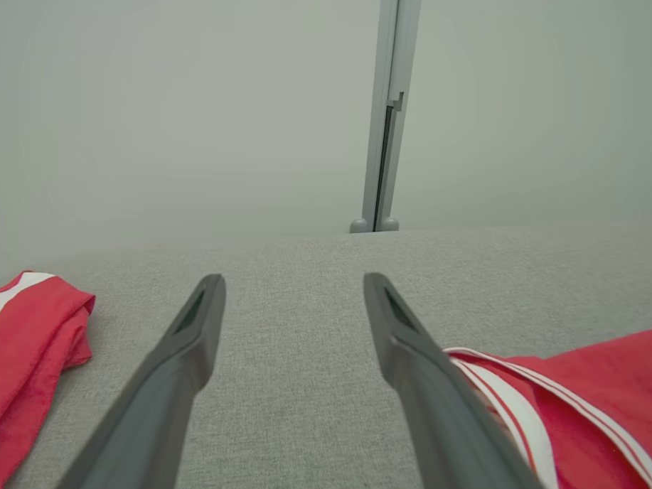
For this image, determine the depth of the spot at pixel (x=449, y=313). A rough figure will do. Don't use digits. twelve inches
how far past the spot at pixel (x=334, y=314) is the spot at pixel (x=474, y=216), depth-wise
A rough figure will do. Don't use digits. twenty-one inches
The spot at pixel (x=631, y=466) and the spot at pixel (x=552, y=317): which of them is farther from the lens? the spot at pixel (x=552, y=317)
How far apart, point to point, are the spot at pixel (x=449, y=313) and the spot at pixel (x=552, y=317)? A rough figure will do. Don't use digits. three inches
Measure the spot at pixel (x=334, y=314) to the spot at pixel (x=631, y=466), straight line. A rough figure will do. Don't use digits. eight inches
